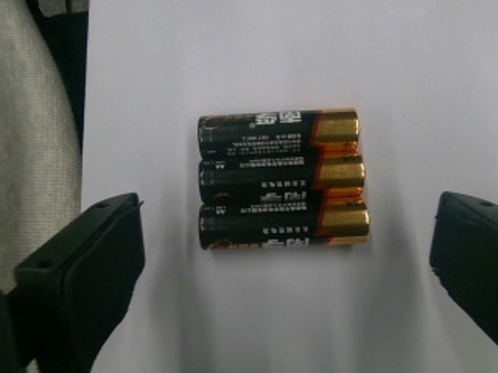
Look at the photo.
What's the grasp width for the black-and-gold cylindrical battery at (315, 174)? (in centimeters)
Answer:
That'd be about 1.3 centimeters.
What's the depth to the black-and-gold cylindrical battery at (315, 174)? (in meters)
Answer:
Maybe 0.099 meters.
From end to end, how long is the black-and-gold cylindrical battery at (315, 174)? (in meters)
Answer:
Maybe 0.048 meters.
